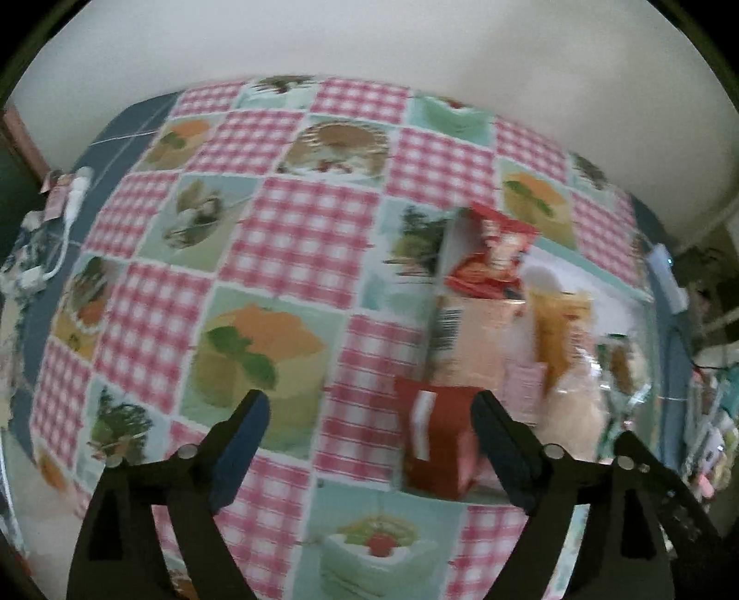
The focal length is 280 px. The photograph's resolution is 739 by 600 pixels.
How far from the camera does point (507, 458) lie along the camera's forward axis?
7.2 cm

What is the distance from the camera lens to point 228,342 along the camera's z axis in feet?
0.673

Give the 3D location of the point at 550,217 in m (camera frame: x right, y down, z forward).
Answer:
(0.219, -0.121, 0.275)

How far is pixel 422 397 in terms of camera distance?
0.514 ft

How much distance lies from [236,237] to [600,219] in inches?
18.13

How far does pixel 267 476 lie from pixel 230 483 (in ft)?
0.433

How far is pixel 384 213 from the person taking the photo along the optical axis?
253 millimetres

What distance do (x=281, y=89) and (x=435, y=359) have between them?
0.399 meters

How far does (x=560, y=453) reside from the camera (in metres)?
0.063

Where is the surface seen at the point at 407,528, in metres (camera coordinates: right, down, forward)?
(0.029, 0.156, 0.168)

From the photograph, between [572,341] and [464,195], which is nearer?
[572,341]

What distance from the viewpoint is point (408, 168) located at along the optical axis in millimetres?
274

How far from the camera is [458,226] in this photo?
0.222 metres

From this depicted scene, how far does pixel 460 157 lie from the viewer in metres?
0.285

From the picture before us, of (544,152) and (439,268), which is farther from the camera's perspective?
(544,152)

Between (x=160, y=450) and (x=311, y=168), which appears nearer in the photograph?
(x=160, y=450)

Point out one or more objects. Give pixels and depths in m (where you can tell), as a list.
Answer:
- patchwork tablecloth (295, 240): 0.238 m
- red packet (439, 443): 0.143 m
- white cable (69, 212)
